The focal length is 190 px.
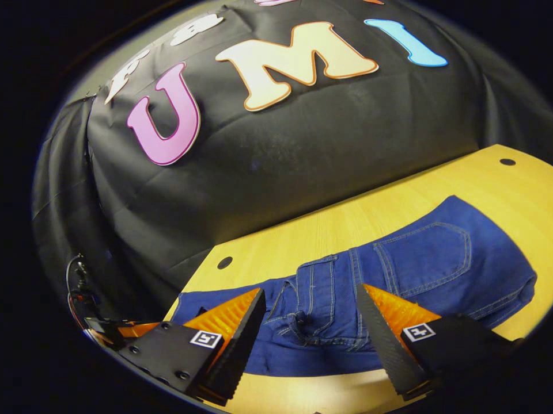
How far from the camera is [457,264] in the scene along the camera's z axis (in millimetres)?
119

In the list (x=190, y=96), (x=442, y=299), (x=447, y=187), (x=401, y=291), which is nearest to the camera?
(x=442, y=299)

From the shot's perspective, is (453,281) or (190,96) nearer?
(453,281)

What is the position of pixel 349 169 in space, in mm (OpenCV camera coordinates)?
(176, -105, 418)

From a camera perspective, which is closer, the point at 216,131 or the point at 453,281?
the point at 453,281

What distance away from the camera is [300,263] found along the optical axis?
0.356 meters

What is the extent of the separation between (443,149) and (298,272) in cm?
51.6

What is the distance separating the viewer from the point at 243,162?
17.64 inches

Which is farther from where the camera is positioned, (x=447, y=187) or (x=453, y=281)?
(x=447, y=187)

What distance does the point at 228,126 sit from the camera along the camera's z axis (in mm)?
401

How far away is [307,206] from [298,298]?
1.039 ft

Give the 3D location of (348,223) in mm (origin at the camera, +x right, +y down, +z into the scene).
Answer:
(161, 42, 392)

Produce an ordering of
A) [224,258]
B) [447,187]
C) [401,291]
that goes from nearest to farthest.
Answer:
[401,291] → [447,187] → [224,258]

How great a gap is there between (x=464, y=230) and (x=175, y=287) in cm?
92.4

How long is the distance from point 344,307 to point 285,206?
1.205 ft

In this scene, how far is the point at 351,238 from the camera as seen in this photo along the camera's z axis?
1.121 feet

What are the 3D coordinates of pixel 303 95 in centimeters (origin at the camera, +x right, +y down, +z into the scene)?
(4.9, -29.0, 34.8)

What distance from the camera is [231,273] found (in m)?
0.458

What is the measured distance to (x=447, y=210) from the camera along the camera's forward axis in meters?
0.193

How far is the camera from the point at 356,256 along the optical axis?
0.236 metres

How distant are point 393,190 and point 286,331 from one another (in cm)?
42.7

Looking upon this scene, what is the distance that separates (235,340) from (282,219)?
0.476 m

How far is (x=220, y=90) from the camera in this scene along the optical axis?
1.188ft
